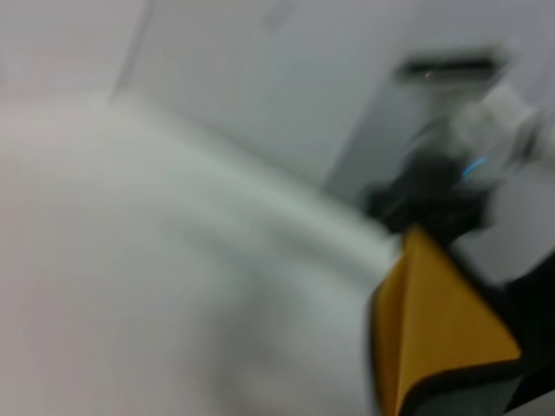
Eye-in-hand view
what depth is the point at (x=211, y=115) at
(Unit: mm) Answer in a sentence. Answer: The z-distance from the camera to the point at (x=211, y=115) is 879 mm.
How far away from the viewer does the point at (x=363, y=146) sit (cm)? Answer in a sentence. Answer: The distance from the camera to the point at (x=363, y=146) is 92.9 cm.
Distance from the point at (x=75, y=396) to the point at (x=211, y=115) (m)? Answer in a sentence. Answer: Taking depth into account, the point at (x=211, y=115) and the point at (x=75, y=396) are 0.634 m apart.
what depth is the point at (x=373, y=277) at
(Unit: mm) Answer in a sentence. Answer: Measured from the camera, the point at (x=373, y=277) is 645 mm away.
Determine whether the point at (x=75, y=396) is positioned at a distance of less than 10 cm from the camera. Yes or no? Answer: no
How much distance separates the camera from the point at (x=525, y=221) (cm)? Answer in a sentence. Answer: The point at (x=525, y=221) sits 102.3 cm from the camera.
